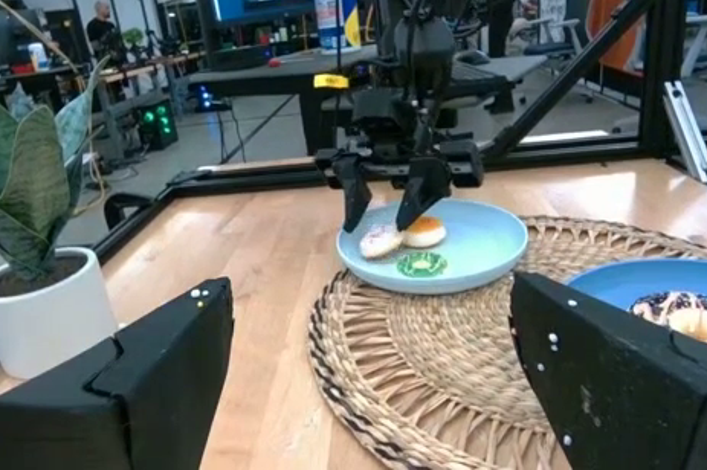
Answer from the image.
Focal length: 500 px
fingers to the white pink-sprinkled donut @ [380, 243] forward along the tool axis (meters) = 0.348
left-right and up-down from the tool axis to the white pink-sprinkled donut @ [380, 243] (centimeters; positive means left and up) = -4.7, -15.1
